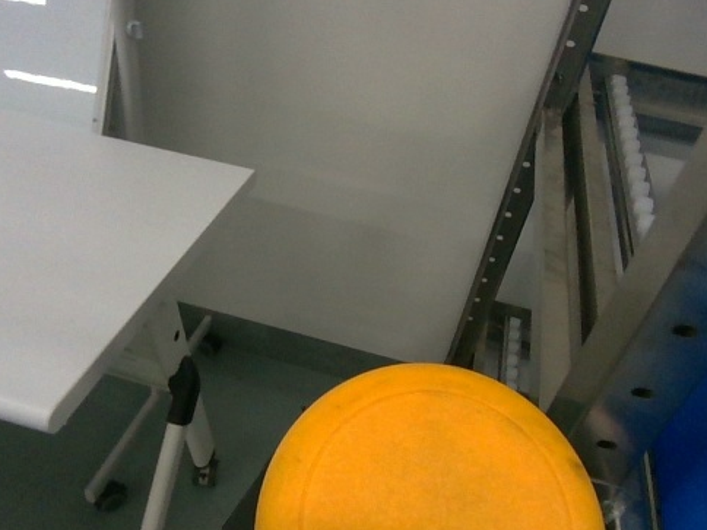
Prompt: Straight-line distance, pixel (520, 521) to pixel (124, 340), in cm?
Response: Approx. 56 centimetres.

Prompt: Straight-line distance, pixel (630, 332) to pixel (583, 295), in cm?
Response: Approx. 28 centimetres.

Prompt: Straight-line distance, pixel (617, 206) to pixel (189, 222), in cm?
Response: Approx. 56 centimetres.

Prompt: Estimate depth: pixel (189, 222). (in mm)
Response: Approx. 721 millimetres.

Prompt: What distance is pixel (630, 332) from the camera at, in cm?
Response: Approx. 33 centimetres.

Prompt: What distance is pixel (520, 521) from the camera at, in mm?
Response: Approx. 65 millimetres.

